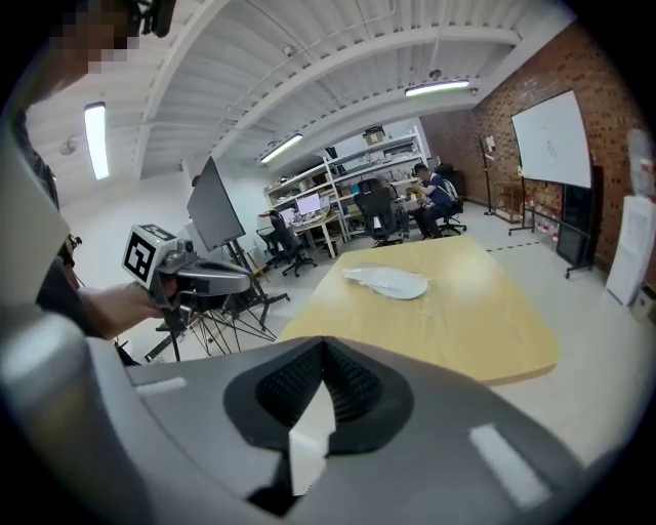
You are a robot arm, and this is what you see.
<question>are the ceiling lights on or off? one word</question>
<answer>On</answer>
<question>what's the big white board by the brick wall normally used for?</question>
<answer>It's normally used for writing or drawing on with markers.</answer>
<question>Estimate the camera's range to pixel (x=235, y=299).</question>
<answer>I'd say 2.05 m.</answer>
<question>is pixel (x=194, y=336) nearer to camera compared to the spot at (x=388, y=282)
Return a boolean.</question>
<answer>False</answer>
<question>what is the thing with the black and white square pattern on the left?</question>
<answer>It's a fiducial marker cube mounted on a hand-held gripper.</answer>
